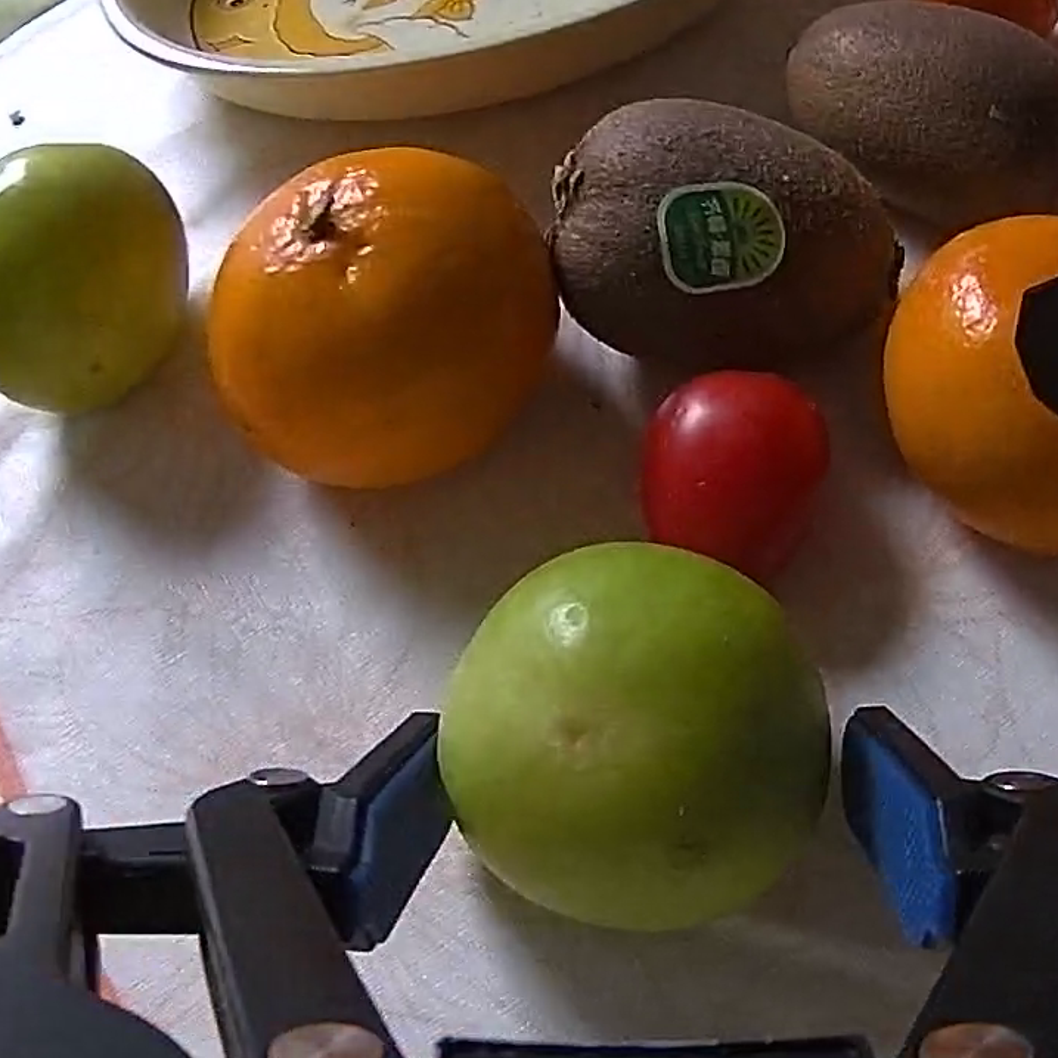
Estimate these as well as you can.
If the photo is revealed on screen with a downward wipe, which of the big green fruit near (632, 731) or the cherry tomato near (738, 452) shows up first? the cherry tomato
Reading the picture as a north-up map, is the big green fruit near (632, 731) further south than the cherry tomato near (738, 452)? yes
